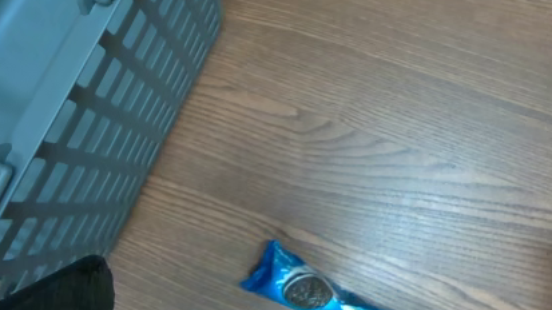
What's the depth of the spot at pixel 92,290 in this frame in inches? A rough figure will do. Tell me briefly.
I'd estimate 4 inches.

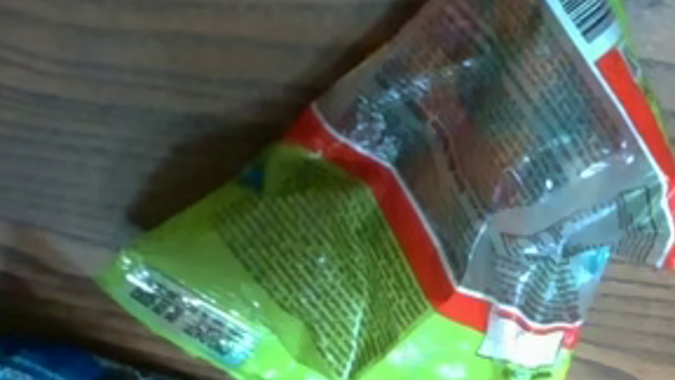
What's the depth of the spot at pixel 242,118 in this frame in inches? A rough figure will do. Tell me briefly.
I'd estimate 9 inches.

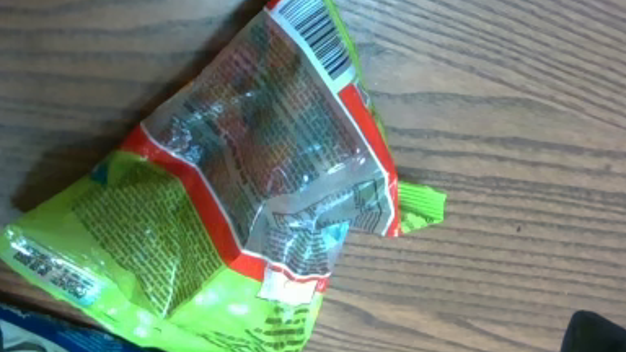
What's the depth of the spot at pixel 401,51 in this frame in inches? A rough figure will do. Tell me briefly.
I'd estimate 9 inches.

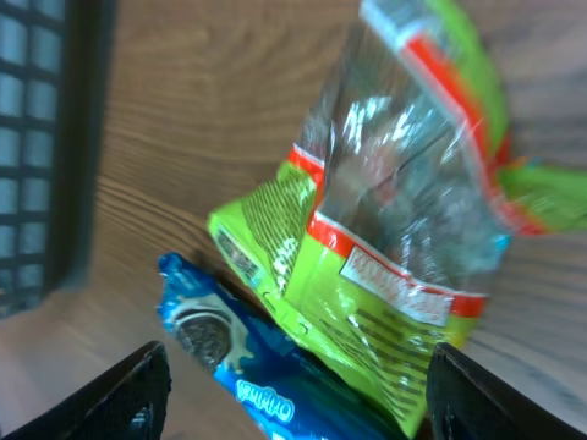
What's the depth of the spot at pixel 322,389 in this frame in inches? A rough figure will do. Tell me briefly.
I'd estimate 7 inches.

